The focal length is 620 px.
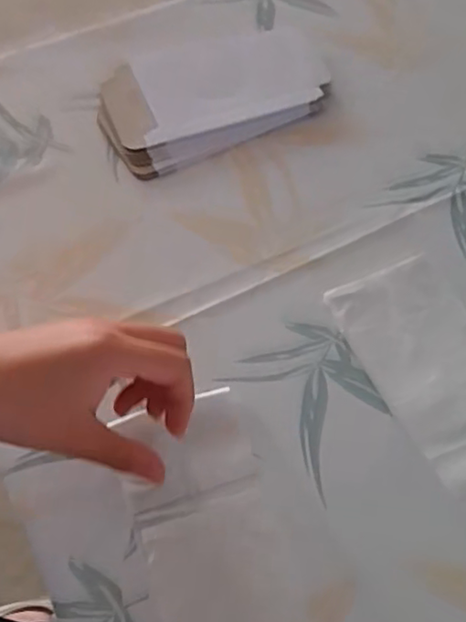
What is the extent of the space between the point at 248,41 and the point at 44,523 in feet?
1.48

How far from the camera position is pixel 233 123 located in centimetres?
53.3

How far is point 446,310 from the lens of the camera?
418 millimetres

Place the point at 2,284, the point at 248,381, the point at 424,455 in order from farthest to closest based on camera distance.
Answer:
the point at 2,284
the point at 248,381
the point at 424,455

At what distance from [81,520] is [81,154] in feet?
0.99

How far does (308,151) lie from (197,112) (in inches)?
3.81

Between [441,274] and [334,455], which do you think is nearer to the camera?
[334,455]

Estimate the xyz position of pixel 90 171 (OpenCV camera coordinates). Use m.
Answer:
(-0.110, -0.106, 0.522)

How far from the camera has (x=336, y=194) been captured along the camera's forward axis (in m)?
0.50

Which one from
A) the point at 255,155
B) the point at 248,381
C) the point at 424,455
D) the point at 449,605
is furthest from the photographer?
the point at 255,155

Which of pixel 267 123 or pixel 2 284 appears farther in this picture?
pixel 267 123

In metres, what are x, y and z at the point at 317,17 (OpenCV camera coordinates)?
(0.084, -0.277, 0.641)

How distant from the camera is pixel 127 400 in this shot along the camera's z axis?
37.3 cm

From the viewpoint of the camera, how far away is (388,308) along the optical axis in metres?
0.42

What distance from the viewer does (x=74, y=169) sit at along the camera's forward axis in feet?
1.72

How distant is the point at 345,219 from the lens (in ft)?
1.58

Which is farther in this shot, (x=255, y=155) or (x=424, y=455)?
(x=255, y=155)

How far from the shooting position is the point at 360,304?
42.5 cm

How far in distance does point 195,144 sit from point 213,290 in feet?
0.46

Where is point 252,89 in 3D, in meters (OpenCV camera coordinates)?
(0.019, -0.183, 0.557)

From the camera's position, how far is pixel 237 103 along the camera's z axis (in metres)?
0.55

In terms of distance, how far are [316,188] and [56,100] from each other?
233 mm

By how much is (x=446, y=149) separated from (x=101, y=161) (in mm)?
278
